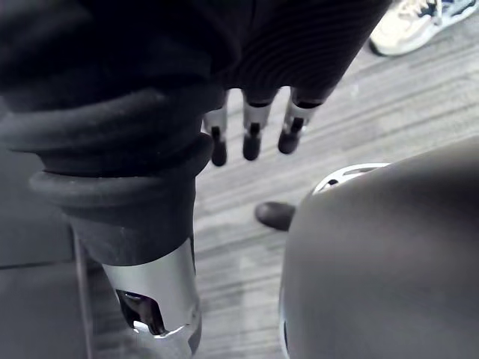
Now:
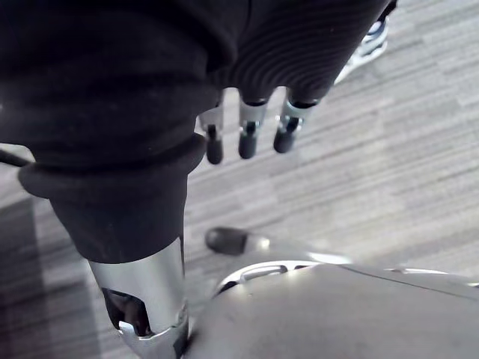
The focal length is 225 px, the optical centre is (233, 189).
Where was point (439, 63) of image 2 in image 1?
out of view
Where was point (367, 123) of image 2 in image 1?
[458, 88]
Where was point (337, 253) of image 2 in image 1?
hidden
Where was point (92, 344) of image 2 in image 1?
hidden
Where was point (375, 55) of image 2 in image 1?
[466, 14]
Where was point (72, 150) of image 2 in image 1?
on the gripper
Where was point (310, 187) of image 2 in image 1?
[389, 160]
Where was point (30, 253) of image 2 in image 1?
hidden
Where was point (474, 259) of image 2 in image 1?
out of view
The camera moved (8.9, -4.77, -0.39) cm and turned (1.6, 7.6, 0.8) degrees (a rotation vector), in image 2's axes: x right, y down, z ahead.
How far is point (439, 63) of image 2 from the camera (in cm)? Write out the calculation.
Match in image 1: out of view, so can't triangulate
Depth by eye ≈ 50.7 cm
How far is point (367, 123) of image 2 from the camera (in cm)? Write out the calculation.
Match in image 1: (458, 88)
Lens distortion: too large to triangulate
Depth by eye ≈ 52.2 cm
